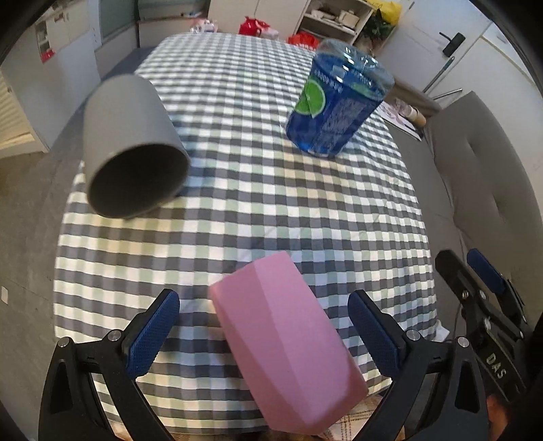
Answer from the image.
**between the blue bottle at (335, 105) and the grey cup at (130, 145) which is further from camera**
The blue bottle

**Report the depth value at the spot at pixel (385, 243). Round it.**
19 centimetres

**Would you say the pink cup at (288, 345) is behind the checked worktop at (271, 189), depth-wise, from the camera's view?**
No

